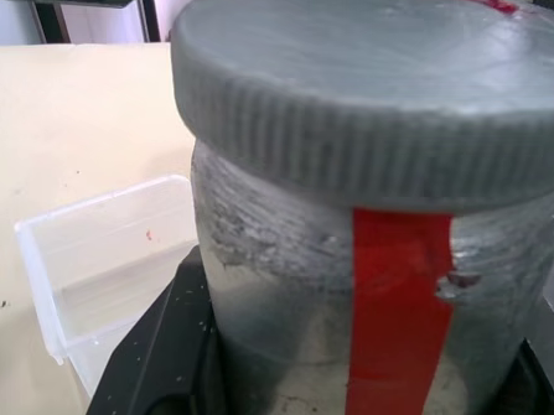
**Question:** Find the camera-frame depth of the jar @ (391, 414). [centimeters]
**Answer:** 5.9 centimetres.

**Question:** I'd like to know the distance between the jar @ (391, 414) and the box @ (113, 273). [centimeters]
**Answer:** 25.6 centimetres.

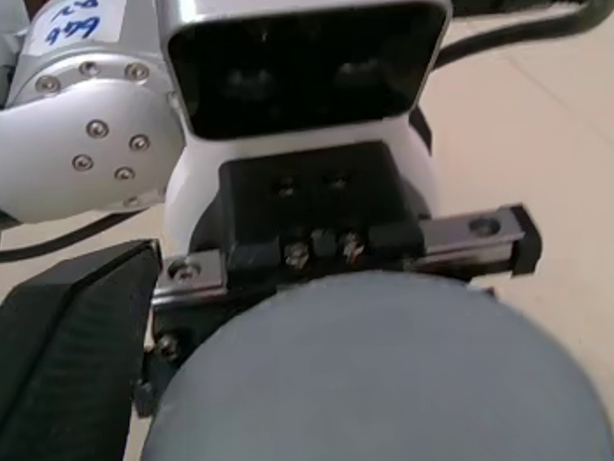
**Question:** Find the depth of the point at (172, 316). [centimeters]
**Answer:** 12.7 centimetres.

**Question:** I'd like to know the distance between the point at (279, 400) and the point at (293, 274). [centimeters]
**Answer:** 4.6 centimetres.

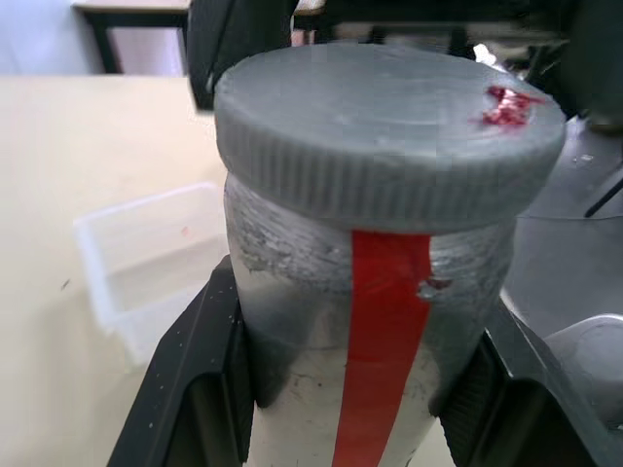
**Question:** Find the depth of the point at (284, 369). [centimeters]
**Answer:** 6.3 centimetres.

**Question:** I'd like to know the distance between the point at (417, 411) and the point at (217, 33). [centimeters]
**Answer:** 7.2 centimetres.

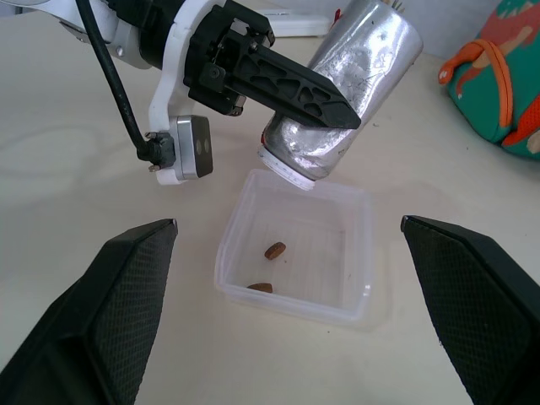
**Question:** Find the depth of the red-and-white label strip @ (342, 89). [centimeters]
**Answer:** 19.5 centimetres.

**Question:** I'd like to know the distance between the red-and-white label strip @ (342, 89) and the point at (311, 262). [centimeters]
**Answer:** 14.0 centimetres.

